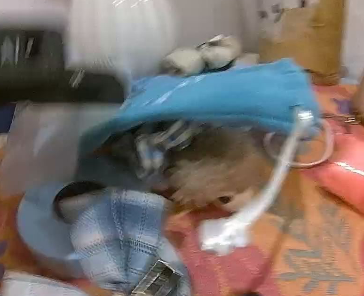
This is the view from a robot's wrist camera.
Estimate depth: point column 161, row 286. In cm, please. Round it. approximately 10 centimetres
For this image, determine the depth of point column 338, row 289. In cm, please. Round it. approximately 11 centimetres
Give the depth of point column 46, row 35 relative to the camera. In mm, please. approximately 77 millimetres
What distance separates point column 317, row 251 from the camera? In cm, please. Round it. approximately 13 centimetres
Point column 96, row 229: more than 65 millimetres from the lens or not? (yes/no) yes
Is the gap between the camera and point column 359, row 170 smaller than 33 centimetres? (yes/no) yes
